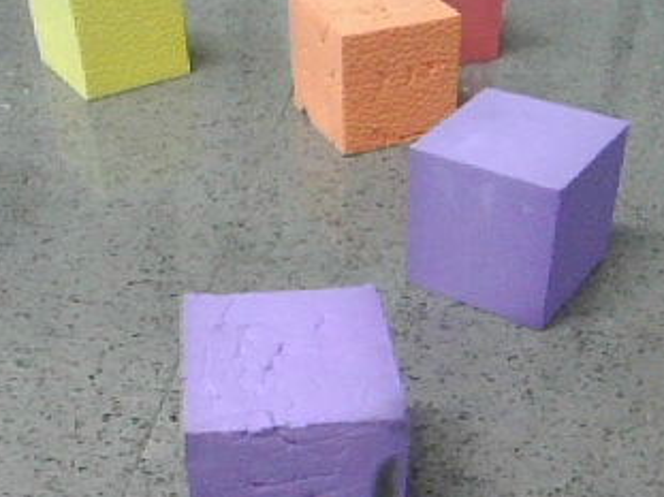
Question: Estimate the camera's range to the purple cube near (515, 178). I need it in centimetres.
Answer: Roughly 35.9 centimetres

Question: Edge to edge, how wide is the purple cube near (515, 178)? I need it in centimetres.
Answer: Roughly 8.1 centimetres

